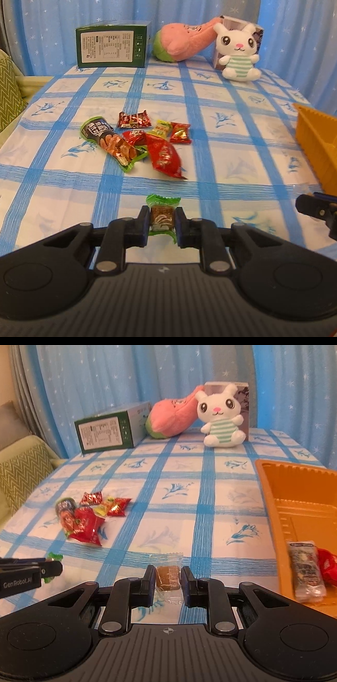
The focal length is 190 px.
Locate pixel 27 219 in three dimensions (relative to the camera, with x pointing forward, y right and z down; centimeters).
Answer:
(18.0, -16.7, 6.2)

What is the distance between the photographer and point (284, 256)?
0.195 feet

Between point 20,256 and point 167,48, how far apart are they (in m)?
0.593

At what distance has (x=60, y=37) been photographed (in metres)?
0.786

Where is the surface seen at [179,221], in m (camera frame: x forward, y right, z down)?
(0.111, 0.007, 0.032)

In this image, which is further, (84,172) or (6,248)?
(84,172)

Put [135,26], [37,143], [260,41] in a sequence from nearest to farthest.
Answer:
[37,143], [135,26], [260,41]

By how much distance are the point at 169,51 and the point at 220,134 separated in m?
0.329

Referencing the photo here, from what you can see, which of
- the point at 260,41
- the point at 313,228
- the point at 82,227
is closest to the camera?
the point at 82,227

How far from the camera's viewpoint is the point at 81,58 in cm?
45.9

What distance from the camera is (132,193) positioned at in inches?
8.95

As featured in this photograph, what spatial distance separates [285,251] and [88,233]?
88 mm

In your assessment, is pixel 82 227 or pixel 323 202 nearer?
pixel 82 227

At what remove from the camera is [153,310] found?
42mm

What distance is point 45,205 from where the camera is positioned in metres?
0.198

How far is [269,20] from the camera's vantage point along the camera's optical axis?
0.568 meters

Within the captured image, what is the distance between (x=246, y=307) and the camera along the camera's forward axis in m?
0.041

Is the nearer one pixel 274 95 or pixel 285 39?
pixel 274 95

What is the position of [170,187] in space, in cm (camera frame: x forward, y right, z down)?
(24.0, 0.3, 2.4)

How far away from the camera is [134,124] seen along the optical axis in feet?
1.006

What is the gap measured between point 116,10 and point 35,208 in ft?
2.888

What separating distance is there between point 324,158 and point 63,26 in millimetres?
1239

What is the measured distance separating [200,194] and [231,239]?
147 millimetres
